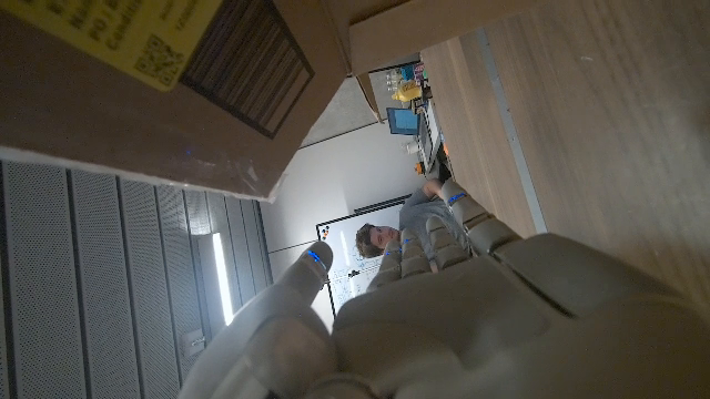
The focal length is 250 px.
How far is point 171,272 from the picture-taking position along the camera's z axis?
1.511 m

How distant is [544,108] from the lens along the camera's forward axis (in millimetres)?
186

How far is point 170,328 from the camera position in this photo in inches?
56.26

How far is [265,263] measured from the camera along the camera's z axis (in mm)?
2441

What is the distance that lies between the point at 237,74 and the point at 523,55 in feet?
0.701

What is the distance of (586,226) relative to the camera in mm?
171

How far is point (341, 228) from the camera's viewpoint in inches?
83.52

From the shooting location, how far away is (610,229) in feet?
0.497

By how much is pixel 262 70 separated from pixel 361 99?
1.975 meters

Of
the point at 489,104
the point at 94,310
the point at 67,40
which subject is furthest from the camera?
the point at 94,310

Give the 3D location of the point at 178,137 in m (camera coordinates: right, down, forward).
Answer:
(-0.070, -0.027, 0.097)

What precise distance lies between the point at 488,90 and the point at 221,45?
271 millimetres

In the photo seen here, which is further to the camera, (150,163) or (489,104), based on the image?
(489,104)

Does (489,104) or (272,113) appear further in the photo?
(489,104)

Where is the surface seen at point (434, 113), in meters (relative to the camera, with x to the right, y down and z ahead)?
(0.412, -0.476, 1.294)

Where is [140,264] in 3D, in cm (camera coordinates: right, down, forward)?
(-118.7, 26.6, 135.1)

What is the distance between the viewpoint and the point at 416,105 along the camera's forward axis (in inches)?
54.98

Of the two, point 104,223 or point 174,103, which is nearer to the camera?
point 174,103

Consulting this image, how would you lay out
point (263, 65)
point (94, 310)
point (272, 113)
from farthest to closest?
1. point (94, 310)
2. point (272, 113)
3. point (263, 65)

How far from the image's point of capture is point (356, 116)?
85.18 inches

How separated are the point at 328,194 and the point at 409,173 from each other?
2.612ft

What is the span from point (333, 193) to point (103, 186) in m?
1.567

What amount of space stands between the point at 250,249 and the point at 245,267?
0.168 m
